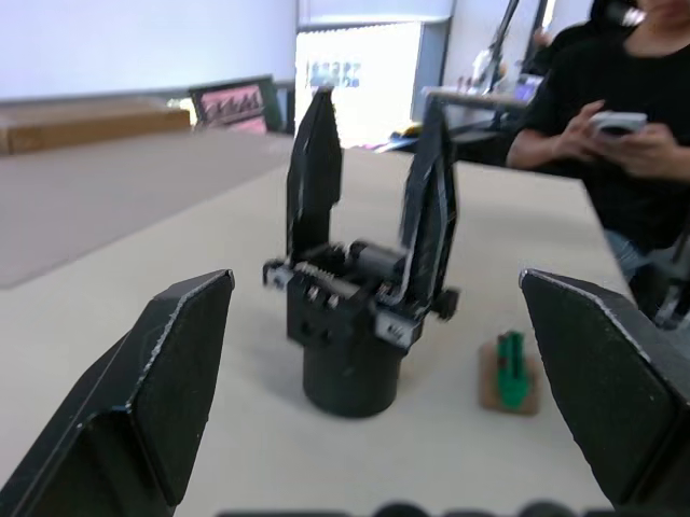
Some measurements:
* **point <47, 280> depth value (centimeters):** 27.4
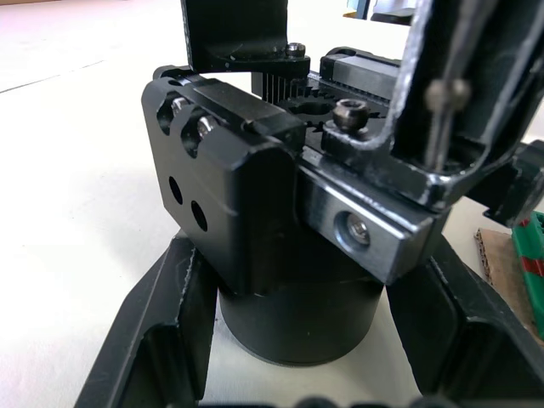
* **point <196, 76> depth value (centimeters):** 7.6
